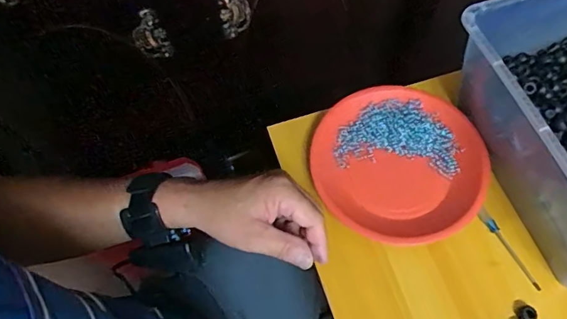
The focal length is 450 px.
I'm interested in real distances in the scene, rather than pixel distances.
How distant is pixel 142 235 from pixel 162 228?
0.77 inches

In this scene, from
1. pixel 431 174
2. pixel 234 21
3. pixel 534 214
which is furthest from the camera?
pixel 234 21

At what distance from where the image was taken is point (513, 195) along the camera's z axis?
48.2cm

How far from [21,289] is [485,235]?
431mm

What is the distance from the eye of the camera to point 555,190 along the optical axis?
0.428m

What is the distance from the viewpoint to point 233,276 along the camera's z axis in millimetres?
540

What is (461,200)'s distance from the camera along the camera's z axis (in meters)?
0.489

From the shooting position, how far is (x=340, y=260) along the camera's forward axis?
568 millimetres

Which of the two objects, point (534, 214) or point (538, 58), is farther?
point (538, 58)

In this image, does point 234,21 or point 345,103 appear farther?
point 234,21

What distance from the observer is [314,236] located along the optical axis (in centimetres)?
41.0

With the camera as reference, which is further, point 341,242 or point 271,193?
point 341,242

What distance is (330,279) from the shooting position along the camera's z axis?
1.886ft

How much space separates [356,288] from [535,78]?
1.081ft

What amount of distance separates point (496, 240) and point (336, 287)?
0.661 ft

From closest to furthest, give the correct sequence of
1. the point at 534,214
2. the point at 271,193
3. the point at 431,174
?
the point at 271,193
the point at 534,214
the point at 431,174

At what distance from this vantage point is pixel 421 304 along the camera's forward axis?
1.749 feet

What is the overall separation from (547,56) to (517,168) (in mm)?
162

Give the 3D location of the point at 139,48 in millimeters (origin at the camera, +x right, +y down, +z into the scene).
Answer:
(-189, -146, 602)

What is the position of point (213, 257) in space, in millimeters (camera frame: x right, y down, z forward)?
(-81, 113, 528)

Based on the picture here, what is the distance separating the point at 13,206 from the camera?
0.410 m

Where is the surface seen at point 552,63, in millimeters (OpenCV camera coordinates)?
(324, -116, 528)

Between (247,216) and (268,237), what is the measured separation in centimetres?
2.6
